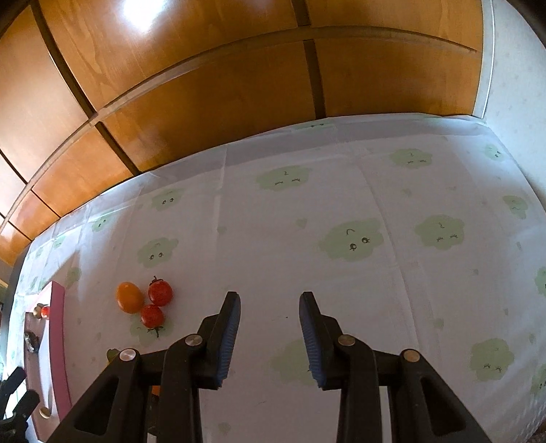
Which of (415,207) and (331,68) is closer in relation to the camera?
(415,207)

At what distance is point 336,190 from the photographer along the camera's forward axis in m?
0.258

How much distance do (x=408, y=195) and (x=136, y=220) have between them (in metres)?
0.390

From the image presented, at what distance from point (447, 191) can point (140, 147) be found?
1.685 feet

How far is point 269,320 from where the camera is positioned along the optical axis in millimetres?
186

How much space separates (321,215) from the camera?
0.242 meters

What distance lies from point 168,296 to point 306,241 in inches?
6.25

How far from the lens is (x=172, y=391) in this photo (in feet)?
0.150

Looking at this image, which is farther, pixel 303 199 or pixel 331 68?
pixel 331 68

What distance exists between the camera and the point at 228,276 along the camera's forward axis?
0.222 m

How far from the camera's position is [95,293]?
24.2 cm

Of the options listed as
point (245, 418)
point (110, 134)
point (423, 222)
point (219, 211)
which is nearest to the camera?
point (245, 418)

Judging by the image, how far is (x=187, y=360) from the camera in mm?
61

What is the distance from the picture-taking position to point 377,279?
0.187 metres

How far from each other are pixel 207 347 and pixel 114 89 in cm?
41.5

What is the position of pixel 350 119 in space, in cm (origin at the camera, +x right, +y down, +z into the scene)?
(13.2, -17.8, 34.1)

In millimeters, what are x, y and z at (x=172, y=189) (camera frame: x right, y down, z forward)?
(-160, -54, 330)

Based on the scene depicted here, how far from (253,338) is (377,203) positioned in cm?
19.4

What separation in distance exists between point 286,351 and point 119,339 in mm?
204

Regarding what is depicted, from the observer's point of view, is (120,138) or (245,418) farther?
(120,138)

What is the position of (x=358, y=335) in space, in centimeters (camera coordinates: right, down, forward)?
(7.3, 9.5, 16.1)

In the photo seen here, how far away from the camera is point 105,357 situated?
182mm

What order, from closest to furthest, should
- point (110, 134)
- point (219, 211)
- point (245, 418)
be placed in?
point (245, 418) < point (219, 211) < point (110, 134)
